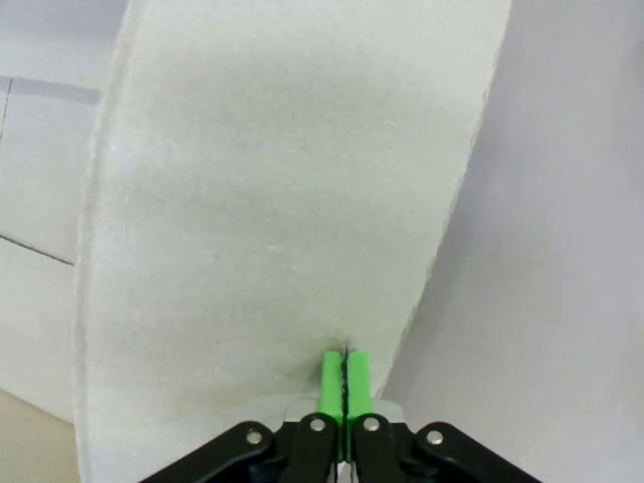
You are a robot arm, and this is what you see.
Input: Please report the distance between the lens and the surface at (x=252, y=325).
A: 0.244 metres B: 0.122 metres
Output: B
Input: Please report the distance between the lens and the surface at (x=357, y=227).
A: 0.083 metres B: 0.122 metres C: 0.177 metres
Output: B
Input: Please report the distance between the lens and the surface at (x=198, y=197).
A: 0.041 metres B: 0.171 metres C: 0.066 metres D: 0.106 metres
Output: D
